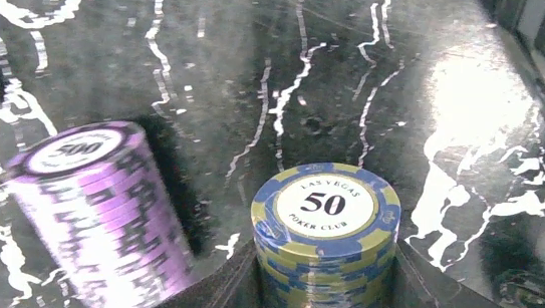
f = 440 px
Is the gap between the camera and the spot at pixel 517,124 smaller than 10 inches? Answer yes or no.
Yes.
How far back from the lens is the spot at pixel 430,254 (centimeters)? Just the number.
16.4
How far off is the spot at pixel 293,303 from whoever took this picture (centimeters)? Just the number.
11.2
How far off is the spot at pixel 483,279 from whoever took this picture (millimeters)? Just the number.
166
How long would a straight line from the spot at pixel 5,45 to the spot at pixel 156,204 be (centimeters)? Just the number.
6.9
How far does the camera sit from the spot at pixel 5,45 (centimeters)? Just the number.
15.3
